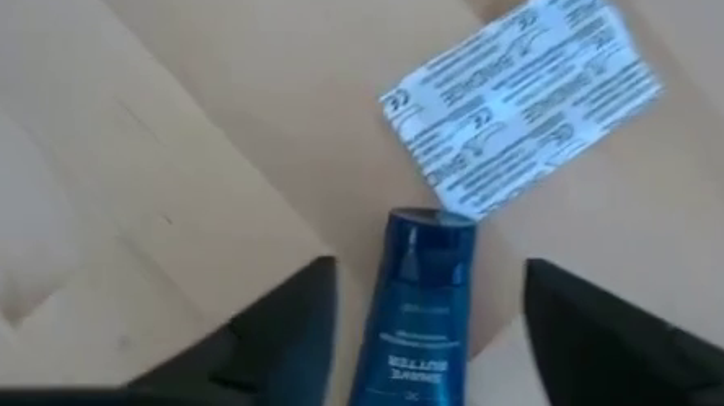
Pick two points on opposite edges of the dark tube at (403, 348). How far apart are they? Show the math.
True size: about 3.1 cm
Edge pixels: (363, 346), (467, 353)
Apparent size = sqrt((467 - 363)^2 + (353 - 346)^2) = 104 px
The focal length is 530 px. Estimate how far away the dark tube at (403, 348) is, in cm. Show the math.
Distance = focal length * true size / apparent size = 530 * 3.1 / 104 = 15.8 cm
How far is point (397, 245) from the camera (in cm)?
16.2
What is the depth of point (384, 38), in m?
0.184
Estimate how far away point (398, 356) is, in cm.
15.4
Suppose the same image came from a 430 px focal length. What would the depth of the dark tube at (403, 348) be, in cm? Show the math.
Distance = focal length * true size / apparent size = 430 * 3.1 / 104 = 12.8 cm
